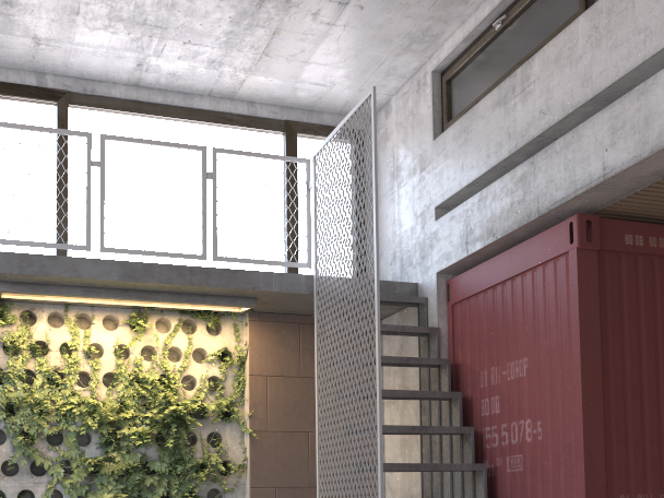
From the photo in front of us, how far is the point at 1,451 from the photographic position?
25.7 ft

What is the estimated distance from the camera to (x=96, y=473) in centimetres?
823

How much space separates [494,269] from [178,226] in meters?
3.06

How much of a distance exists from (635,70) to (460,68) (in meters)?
2.52

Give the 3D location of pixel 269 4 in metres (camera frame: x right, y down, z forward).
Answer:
(-0.47, -1.81, 7.79)

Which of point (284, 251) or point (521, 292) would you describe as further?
point (284, 251)

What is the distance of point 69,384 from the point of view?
8.14 metres

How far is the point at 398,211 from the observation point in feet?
29.5

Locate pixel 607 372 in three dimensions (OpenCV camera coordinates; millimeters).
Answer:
(1812, 803, 6227)

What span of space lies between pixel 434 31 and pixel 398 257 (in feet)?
6.38

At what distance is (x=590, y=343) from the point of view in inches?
244

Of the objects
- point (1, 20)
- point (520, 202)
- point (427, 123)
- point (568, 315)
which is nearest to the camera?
point (568, 315)

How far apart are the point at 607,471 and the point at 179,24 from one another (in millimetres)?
4788

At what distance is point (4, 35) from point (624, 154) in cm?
507

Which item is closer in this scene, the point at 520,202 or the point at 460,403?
the point at 520,202

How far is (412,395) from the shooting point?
24.0ft

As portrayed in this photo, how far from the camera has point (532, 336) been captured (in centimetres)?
677

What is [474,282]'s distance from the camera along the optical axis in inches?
301

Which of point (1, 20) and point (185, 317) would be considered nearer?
point (1, 20)

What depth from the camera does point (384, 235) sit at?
9244mm

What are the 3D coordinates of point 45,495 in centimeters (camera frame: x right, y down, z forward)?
(-241, 204, 785)

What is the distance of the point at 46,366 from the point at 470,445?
3647 mm

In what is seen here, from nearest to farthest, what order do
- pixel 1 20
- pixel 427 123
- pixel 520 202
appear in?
pixel 520 202 < pixel 1 20 < pixel 427 123
